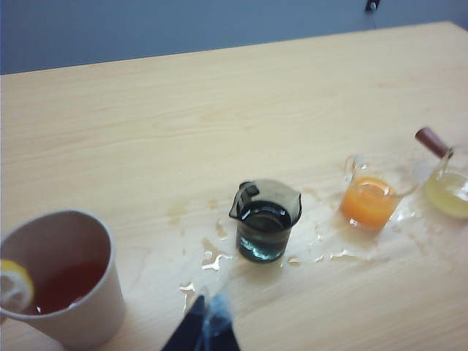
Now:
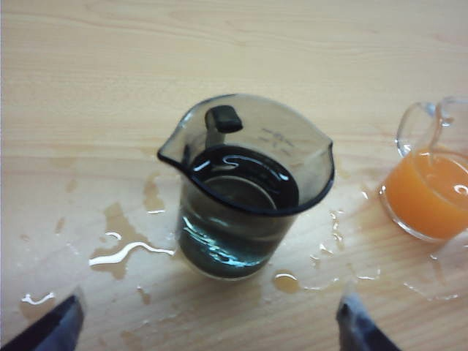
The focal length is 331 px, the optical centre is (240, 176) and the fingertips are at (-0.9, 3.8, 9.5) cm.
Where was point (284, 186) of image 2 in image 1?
[283, 215]
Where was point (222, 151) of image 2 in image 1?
[252, 205]
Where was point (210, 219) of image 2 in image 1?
[253, 237]
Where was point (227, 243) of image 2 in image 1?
[262, 248]
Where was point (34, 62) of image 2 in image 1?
[140, 170]
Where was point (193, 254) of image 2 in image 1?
[247, 255]
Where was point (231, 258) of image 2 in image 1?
[265, 254]
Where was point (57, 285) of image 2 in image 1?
[191, 278]
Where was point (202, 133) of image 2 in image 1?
[242, 199]
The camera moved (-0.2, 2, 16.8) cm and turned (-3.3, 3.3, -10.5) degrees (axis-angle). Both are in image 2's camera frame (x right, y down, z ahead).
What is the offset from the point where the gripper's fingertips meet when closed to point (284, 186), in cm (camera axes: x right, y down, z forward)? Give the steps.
In image 1: (283, 215)
Lens distortion: small, but the shift is too small to rely on once the turn is undone
Depth ≈ 14.7 cm
Right of the camera = (x - centre x) × depth / focal length = (284 - 240) × 14.7 / 331 = 2.0 cm
Down from the camera = (y - centre y) × depth / focal length = (186 - 176) × 14.7 / 331 = 0.4 cm
From the fingertips = (right, down, depth) - fingertips = (2.0, 0.4, 14.7) - (-0.9, 3.8, 9.5) = (2.9, -3.4, 5.2) cm
Between the fingers? no
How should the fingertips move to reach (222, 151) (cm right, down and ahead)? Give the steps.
In image 1: (252, 205)
Lens distortion: small
Corrected for the turn = (252, 205) rotated by (3.3, -3.3, 10.5) degrees = (229, 186)
Shift in y = 186 - 151 = 35 px
Pixels from centre = 186 - 176 = 10 px
Depth = (focal length × move down - pixels from centre × move ahead) / shift = (331 × 2 - 10 × 16.8) / 35 = (662 - 168) / 35 = 494 / 35 = 14.1 cm
Right of the camera = (x - centre x) × depth / focal length = (222 - 240) × 14.1 / 331 = -0.8 cm
Down from the camera = (y - centre y) × depth / focal length = (151 - 176) × 14.1 / 331 = -1.1 cm
From the fingertips = (right, down, depth) - fingertips = (-0.8, -1.1, 14.1) - (-0.9, 3.8, 9.5) = (0.1, -4.9, 4.6) cm
Between the fingers? no
